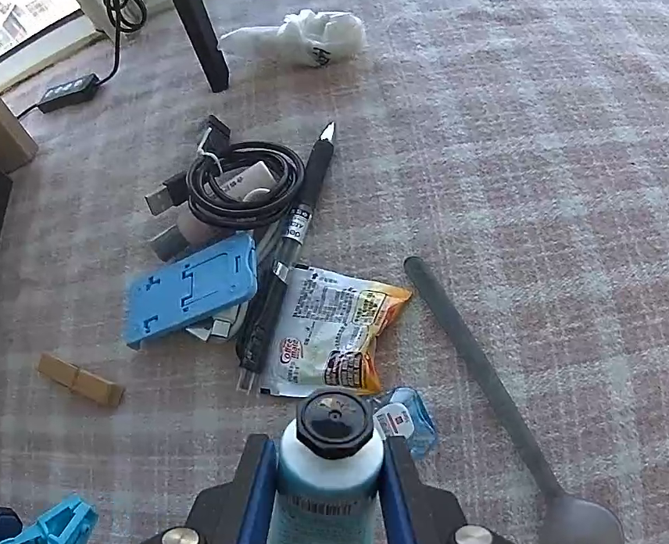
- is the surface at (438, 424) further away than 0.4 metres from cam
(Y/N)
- N
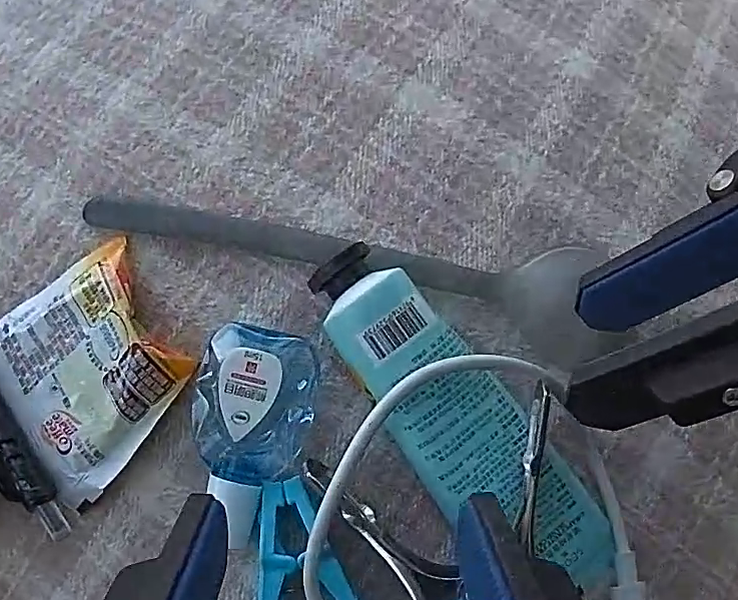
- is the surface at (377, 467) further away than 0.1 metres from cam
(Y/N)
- Y
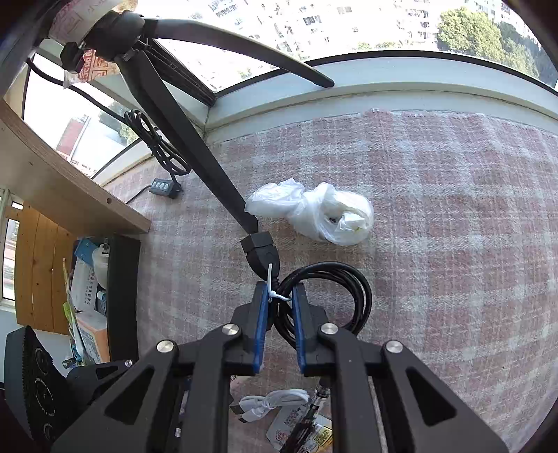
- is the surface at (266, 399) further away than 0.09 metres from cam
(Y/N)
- Y
